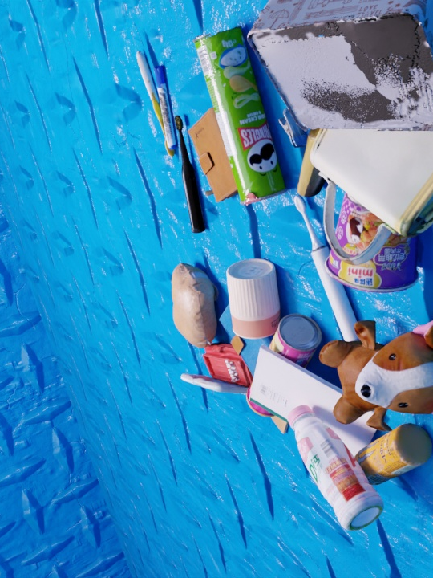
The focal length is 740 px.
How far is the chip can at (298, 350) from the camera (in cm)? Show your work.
Edges: (307, 316), (262, 415)
Actual size parallel to the image plane ≈ 17.7 cm
Size in pixels = √((307 - 262)² + (415 - 316)²) = 109 px
Distance = focal length × actual size / size in pixels = 740 × 17.7 / 109 = 120.2 cm
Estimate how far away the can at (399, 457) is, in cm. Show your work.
Edges: (363, 472), (429, 434)
Actual size parallel to the image plane ≈ 10.6 cm
Size in pixels = √((429 - 363)² + (472 - 434)²) = 76 px
Distance = focal length × actual size / size in pixels = 740 × 10.6 / 76 = 103.2 cm
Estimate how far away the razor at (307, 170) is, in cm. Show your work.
Edges: (321, 129), (308, 197)
Actual size parallel to the image plane ≈ 8.6 cm
Size in pixels = √((321 - 308)² + (197 - 129)²) = 69 px
Distance = focal length × actual size / size in pixels = 740 × 8.6 / 69 = 92.2 cm
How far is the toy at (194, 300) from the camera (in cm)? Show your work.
Edges: (192, 265), (196, 346)
Actual size parallel to the image plane ≈ 16.1 cm
Size in pixels = √((196 - 192)² + (346 - 265)²) = 81 px
Distance = focal length × actual size / size in pixels = 740 × 16.1 / 81 = 147.1 cm
